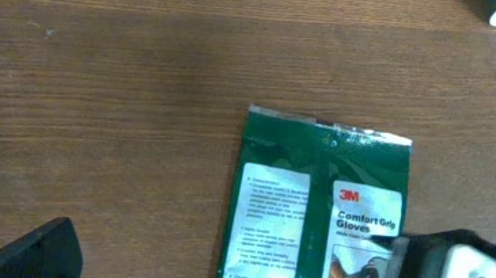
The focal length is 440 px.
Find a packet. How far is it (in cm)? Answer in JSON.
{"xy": [318, 198], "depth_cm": 34.4}
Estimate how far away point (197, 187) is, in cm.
33.1
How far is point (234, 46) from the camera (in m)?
0.365
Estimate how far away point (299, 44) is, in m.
0.378
